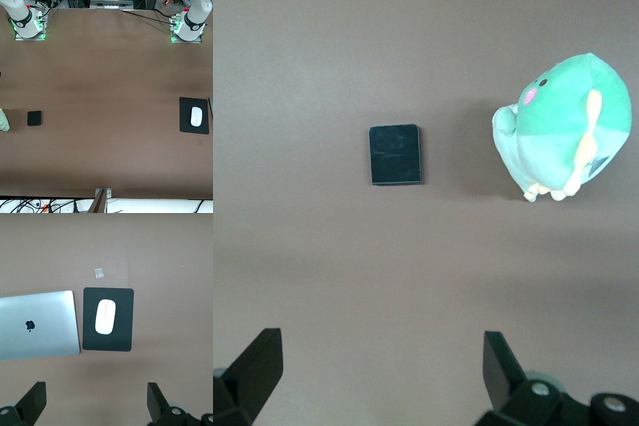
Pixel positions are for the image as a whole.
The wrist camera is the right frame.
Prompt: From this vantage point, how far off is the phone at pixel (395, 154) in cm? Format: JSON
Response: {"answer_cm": 49.0}

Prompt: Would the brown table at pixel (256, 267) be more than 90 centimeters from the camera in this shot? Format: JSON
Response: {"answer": false}

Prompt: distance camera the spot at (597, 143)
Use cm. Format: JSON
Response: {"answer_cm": 31.3}

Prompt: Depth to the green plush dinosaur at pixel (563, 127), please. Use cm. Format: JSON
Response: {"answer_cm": 31.9}

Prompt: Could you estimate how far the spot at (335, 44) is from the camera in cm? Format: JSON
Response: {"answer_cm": 48.2}

